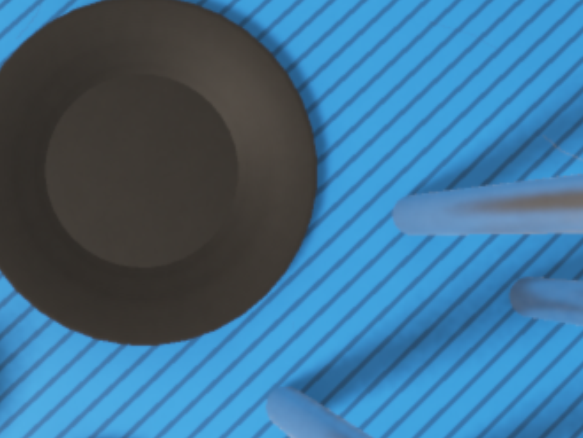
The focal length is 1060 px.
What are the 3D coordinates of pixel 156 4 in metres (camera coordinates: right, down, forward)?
(-0.069, -0.111, 0.545)

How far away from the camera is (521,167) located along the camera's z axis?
0.604m

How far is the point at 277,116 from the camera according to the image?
0.561 meters

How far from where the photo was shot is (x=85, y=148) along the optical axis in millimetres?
549

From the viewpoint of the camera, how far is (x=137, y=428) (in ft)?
1.825

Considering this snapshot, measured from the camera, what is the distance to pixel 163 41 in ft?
1.810

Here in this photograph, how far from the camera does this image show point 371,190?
586 millimetres

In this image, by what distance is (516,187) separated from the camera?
443 millimetres

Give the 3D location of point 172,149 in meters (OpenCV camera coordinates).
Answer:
(-0.062, -0.036, 0.559)

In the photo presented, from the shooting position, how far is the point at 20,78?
53.1 centimetres

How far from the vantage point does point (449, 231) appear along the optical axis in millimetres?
522
